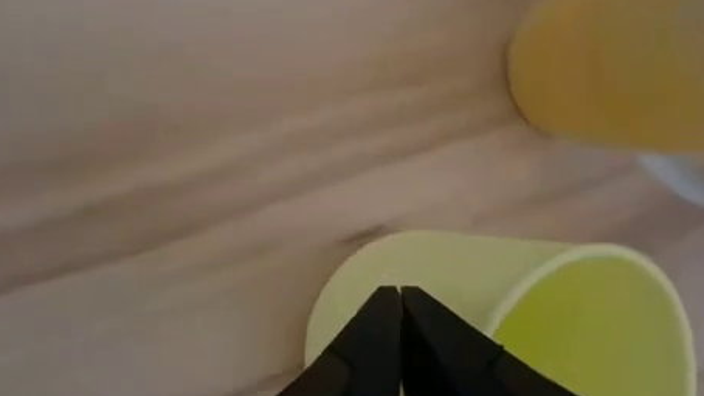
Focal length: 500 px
- the yellow mug seen at column 683, row 47 horizontal offset from tool tip: 8.2 cm to the right
